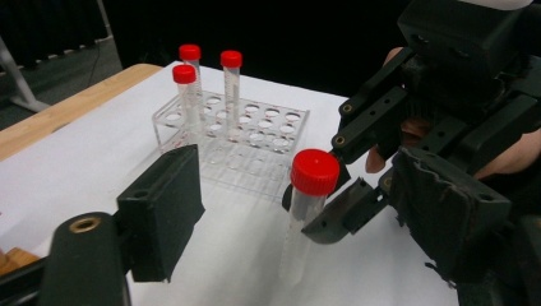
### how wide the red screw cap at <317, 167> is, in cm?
Approx. 2.0 cm.

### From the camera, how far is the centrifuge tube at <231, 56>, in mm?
Approx. 285 mm.

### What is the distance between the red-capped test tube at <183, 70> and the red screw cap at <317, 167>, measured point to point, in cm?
Approx. 18.5 cm.

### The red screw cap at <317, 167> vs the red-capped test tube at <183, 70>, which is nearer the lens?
The red screw cap.

